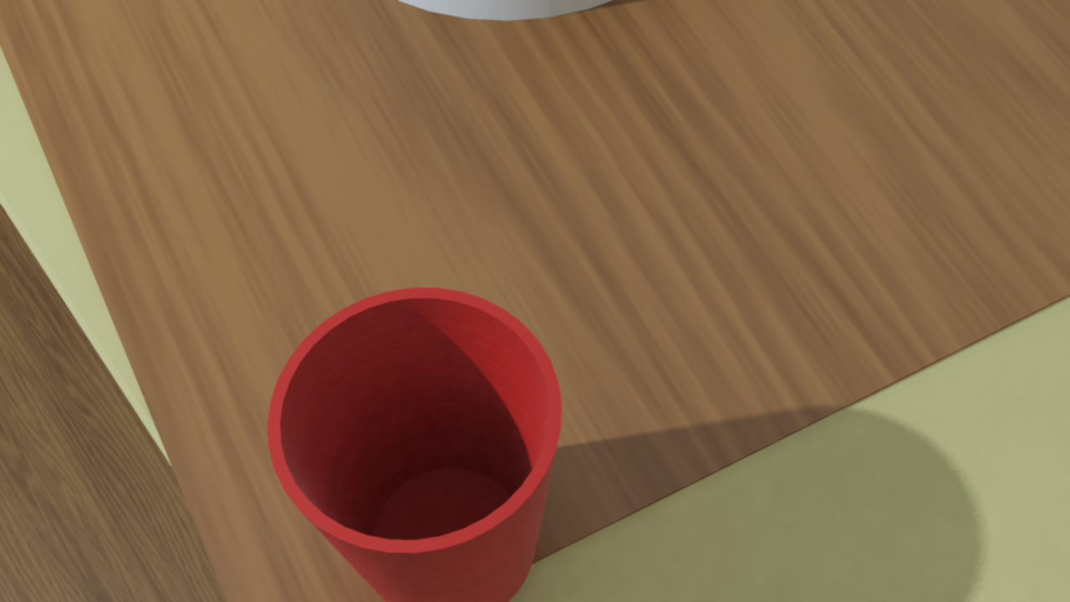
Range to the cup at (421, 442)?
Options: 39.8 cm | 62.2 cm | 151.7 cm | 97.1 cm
39.8 cm
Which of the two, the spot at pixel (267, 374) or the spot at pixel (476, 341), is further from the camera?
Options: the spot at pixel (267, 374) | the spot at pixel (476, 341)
the spot at pixel (267, 374)
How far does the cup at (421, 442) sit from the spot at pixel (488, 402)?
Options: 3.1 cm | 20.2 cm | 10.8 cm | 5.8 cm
3.1 cm
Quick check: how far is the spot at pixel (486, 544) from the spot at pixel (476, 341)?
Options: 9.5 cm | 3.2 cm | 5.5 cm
5.5 cm
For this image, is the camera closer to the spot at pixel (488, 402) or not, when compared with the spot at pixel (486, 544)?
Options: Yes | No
No
